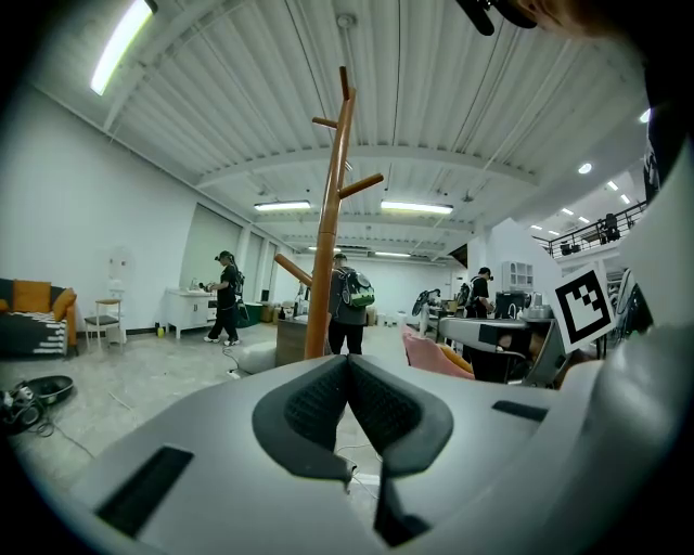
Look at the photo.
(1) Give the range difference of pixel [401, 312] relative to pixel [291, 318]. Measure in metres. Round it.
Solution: 3.7 m
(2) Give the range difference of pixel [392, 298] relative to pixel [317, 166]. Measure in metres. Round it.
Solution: 3.2 m
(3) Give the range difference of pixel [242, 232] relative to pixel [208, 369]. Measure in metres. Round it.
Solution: 3.1 m
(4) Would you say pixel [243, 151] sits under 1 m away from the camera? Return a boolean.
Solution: False
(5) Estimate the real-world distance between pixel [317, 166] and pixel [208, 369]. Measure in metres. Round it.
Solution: 3.8 m
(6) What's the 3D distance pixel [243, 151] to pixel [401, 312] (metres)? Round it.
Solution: 6.3 m
